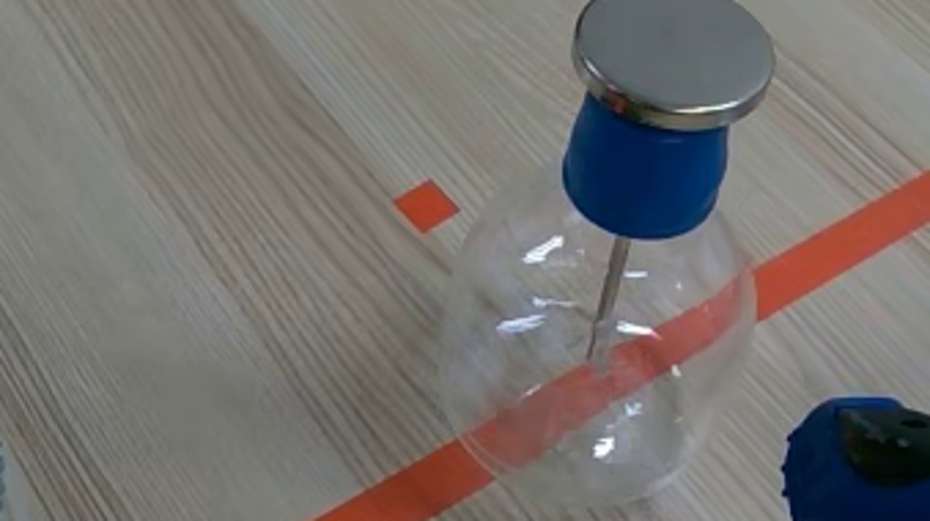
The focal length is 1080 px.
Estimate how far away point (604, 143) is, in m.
0.252
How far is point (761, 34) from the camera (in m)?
0.247
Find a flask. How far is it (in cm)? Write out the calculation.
Pixel: (599, 319)
Edges: (512, 189), (753, 310)
Size in pixels = sqrt((753 - 512)**2 + (310 - 189)**2) = 270 px
Physical size ~ 7.8 cm
Distance = focal length * physical size / size in pixels = 1080 * 7.8 / 270 = 31.2 cm
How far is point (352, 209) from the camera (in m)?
0.411
